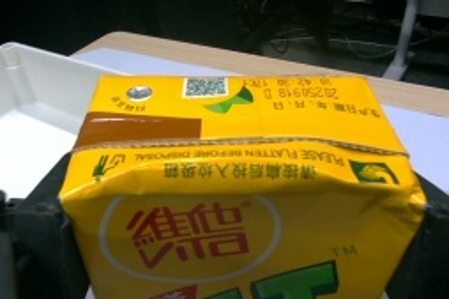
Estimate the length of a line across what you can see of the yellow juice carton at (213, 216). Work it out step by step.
True span ≈ 6.3 cm
Endpoints: (69, 216), (421, 216)
Apparent span = 421 − 69 = 352 px
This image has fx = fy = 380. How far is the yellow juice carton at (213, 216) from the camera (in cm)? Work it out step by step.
Distance from the camera = focal length × true span ÷ apparent span = 380 × 6.3 ÷ 352 = 6.8 cm
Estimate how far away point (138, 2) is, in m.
1.532
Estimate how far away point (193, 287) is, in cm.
8.0
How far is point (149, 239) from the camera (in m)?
0.072
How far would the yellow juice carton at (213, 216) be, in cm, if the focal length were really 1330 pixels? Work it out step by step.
Distance from the camera = focal length × true span ÷ apparent span = 1330 × 6.3 ÷ 352 = 23.8 cm
